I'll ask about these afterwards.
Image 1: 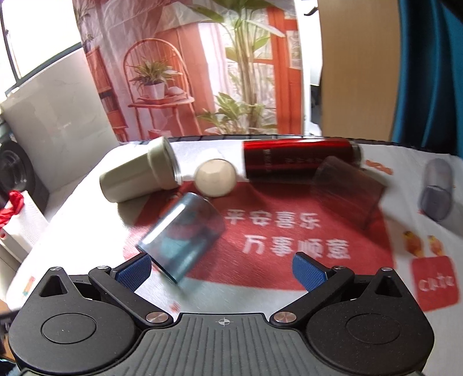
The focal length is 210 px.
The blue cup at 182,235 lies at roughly 8.3 inches from the camera.
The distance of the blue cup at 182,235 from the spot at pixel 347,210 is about 7.7 inches.
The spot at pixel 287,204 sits 11.9 inches from the camera.
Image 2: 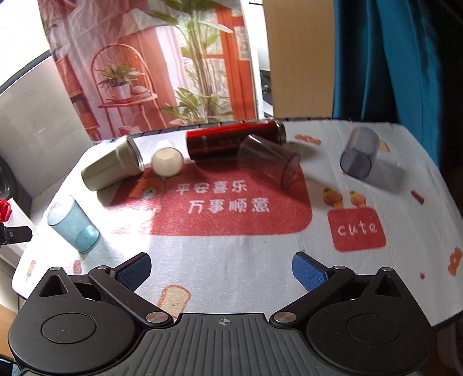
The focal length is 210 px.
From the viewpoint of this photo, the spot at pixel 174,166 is 16.1 inches away.
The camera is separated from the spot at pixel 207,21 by 25.3 inches.
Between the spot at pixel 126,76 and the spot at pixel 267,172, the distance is 38.3 inches.
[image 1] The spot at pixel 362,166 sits 13.5 inches from the camera.
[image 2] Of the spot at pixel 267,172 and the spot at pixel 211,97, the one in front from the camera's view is the spot at pixel 267,172.
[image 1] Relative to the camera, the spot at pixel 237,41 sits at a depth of 26.2 inches.
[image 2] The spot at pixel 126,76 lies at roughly 35.4 inches from the camera.
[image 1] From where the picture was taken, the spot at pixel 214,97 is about 34.3 inches away.
